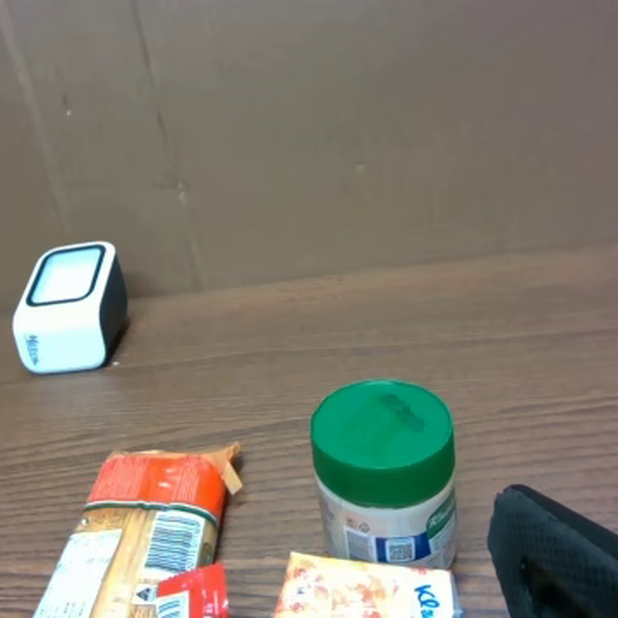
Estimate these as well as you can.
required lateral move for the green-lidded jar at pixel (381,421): Right.
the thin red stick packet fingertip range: 19.1 centimeters.
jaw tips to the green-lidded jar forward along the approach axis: 14.5 centimeters.
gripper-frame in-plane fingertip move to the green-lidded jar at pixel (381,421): 7.2 centimeters right, then 8.7 centimeters down.
